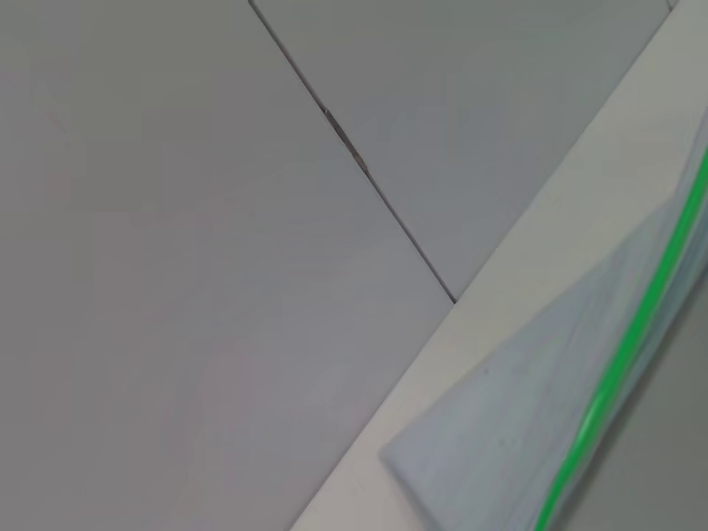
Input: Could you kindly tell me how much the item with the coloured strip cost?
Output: I'm sorry, but the price can't be told from this photo.
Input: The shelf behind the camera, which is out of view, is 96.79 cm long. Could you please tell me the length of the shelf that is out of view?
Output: It is 96.79 cm.
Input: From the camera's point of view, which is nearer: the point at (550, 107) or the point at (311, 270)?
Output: point at (311, 270)
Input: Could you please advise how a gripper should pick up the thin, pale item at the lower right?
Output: It looks thin and possibly flexible, so it would be best to pinch it gently by an edge and lift it slowly.
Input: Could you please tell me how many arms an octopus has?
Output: An octopus has eight arms.
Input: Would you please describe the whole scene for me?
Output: The view shows smooth grey panels on the left, separated by a thin dark seam, with a pale diagonal band running beside them. On the right there is a pale bluish, sheet-like item with a bright green strip curving along it. The picture is slightly soft, and few other details can be made out.
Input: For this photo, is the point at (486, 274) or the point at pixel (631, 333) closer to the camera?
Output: point at pixel (631, 333)
